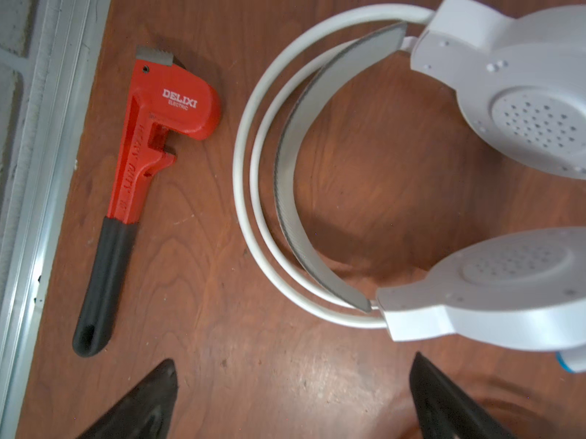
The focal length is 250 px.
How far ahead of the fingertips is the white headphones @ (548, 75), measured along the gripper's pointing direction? 0.071 m.
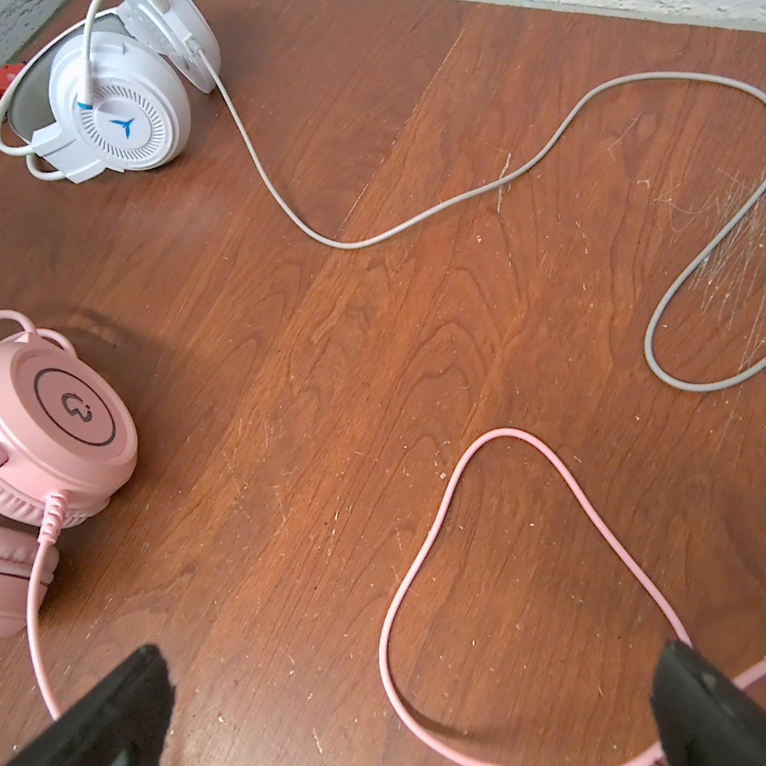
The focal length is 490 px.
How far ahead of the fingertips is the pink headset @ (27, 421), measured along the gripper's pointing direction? 0.157 m.
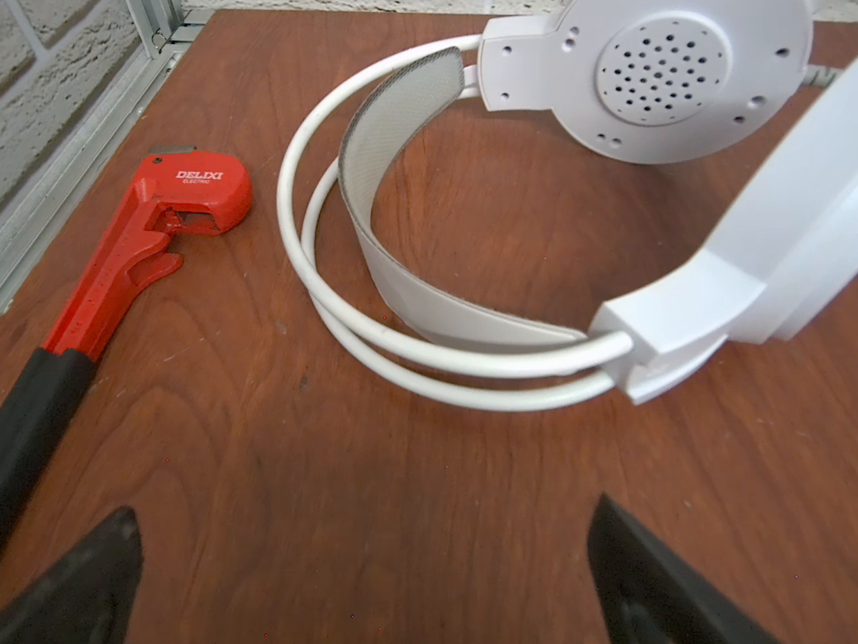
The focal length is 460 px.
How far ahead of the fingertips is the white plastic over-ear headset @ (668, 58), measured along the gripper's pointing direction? 0.151 m.
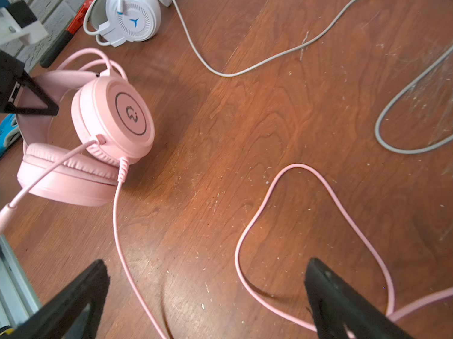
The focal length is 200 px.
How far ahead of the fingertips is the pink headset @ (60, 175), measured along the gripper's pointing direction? 0.117 m.
